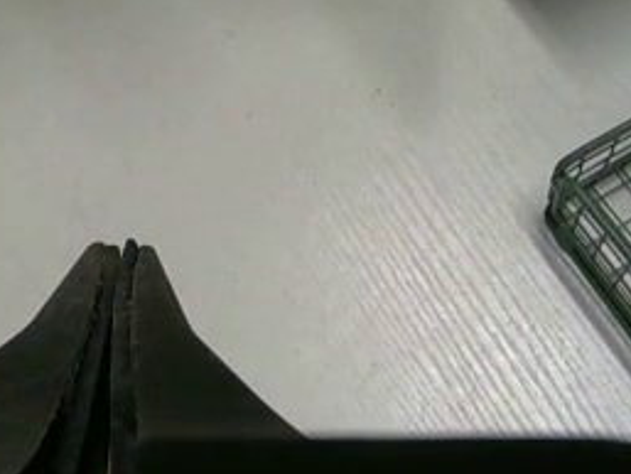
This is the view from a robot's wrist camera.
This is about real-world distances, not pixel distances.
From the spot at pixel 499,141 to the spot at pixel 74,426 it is 33.1cm.
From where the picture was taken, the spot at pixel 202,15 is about 42.4cm away.
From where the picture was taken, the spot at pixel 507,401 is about 36.4cm away.
